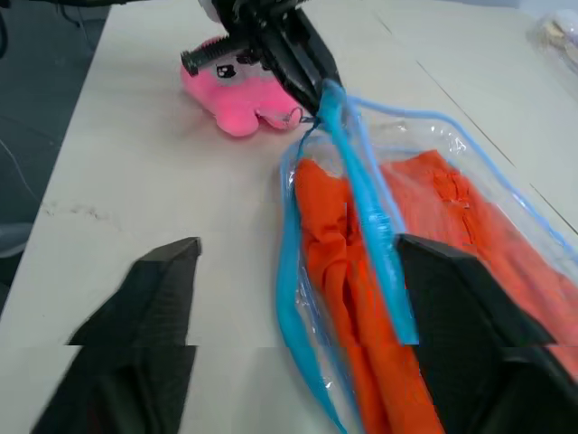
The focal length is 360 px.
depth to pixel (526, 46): 59.4 cm
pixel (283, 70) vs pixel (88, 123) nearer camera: pixel (283, 70)
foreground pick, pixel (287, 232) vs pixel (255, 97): pixel (287, 232)
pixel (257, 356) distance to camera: 18.7 cm
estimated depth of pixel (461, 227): 24.8 cm
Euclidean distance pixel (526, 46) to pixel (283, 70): 60.1 cm
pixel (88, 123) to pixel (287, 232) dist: 18.5 cm
